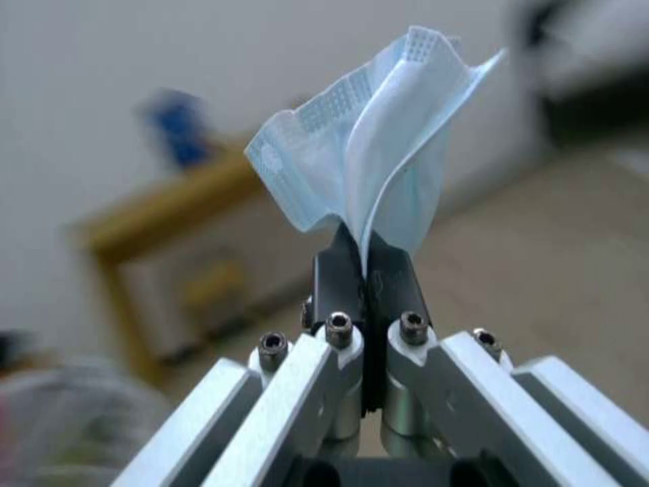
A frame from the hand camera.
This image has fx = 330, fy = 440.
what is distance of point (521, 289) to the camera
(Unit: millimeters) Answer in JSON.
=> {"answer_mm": 1358}
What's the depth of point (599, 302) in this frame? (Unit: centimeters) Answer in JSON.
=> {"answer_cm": 106.5}
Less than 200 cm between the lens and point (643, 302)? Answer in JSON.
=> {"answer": true}
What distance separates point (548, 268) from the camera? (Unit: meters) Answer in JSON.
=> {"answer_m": 1.420}
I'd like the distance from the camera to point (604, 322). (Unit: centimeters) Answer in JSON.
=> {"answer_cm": 96.8}
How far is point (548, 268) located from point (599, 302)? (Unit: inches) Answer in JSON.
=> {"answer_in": 14.5}
